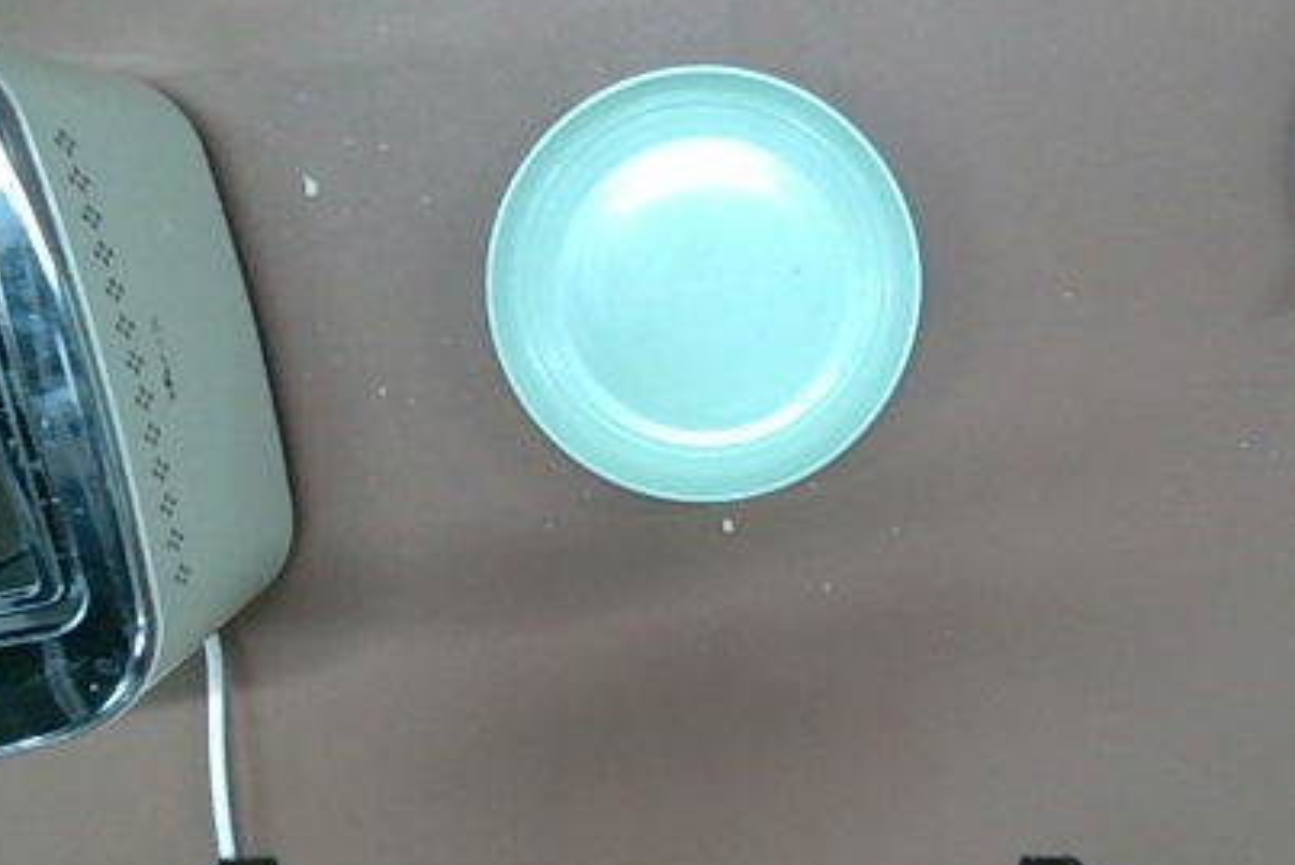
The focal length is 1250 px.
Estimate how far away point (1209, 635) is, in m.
0.632
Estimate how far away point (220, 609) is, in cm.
50.7
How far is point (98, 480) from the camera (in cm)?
41.7
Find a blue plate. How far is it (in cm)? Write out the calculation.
Position in the image: (705, 268)
Opposite edges: (486, 284), (920, 284)
Apparent span = 920 - 486 = 434 px
Real span ~ 19.9 cm
Distance from the camera = focal length * real span / apparent span = 1250 * 19.9 / 434 = 57.3 cm
